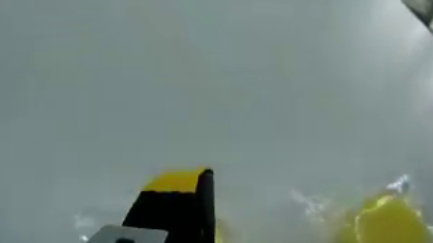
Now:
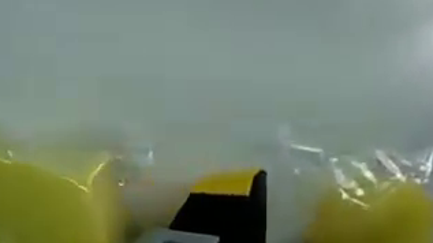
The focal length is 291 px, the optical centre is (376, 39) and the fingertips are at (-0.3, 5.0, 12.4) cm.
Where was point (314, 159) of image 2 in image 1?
[323, 201]
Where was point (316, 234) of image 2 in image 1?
out of view
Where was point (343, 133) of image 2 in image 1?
[338, 181]
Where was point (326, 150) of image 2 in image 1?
[332, 194]
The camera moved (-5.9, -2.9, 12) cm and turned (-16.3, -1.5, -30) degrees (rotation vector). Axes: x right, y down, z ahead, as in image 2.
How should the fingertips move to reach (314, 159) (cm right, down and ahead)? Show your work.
Match in image 1: (323, 201)
Lens distortion: too large to triangulate
Estimated depth ≈ 15.4 cm
Right of the camera ≈ -3.6 cm
Down from the camera ≈ 6.8 cm
From the fingertips = (right, down, depth) − fingertips = (-3.6, 6.8, 15.4) − (-0.3, 5.0, 12.4) = (-3.3, 1.8, 3.0) cm
Between the fingers? no
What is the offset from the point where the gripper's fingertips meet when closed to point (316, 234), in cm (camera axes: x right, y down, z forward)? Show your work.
Match in image 1: out of view, so can't triangulate
Estimated depth ≈ 13.2 cm
Right of the camera ≈ -3.4 cm
Down from the camera ≈ 10.8 cm
From the fingertips = (right, down, depth) − fingertips = (-3.4, 10.8, 13.2) − (-0.3, 5.0, 12.4) = (-3.1, 5.8, 0.8) cm
Between the fingers? no
